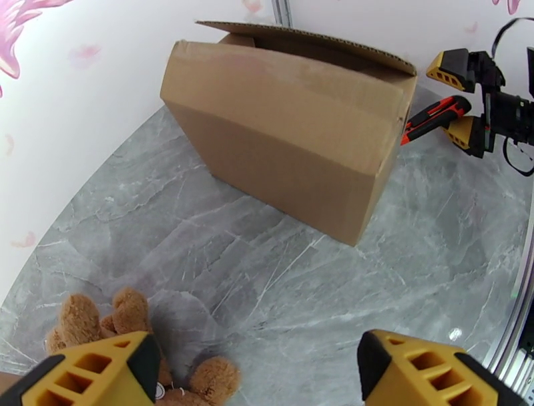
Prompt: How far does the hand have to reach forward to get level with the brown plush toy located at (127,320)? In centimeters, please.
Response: 12.9

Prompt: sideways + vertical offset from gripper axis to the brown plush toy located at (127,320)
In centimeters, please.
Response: 15.4 left, 15.4 down

